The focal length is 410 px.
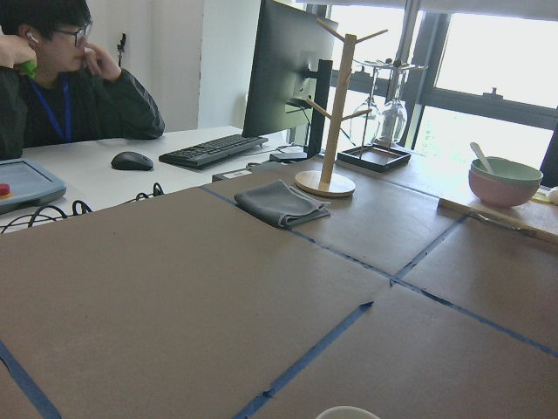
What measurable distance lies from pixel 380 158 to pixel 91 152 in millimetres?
817

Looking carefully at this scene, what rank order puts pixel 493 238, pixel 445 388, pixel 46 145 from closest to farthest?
pixel 445 388
pixel 493 238
pixel 46 145

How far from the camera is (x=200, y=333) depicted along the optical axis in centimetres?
39.4

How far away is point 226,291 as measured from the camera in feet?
1.513

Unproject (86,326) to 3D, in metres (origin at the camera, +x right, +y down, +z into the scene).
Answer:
(-0.181, 0.108, 0.381)

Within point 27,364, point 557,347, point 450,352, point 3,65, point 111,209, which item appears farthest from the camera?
point 3,65

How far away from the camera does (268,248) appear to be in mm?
568

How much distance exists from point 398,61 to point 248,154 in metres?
0.543

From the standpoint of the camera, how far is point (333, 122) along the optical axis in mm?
776

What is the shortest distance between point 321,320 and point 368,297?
0.082 metres

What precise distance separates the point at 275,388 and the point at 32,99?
113.2cm

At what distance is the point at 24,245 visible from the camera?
1.626ft

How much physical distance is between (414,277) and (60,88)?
1103mm

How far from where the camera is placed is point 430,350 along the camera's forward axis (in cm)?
41.1

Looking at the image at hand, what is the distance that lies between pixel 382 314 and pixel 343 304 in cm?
4.4

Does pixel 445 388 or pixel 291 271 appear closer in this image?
pixel 445 388

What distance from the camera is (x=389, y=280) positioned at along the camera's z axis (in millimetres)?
529

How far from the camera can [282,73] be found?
1.051m

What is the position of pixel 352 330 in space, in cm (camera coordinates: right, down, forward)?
(7.7, 12.4, 42.5)

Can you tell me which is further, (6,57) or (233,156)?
(233,156)

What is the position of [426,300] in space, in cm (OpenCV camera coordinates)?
(18.0, 10.9, 49.6)

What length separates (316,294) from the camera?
47.8cm

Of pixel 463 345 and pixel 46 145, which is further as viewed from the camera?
pixel 46 145
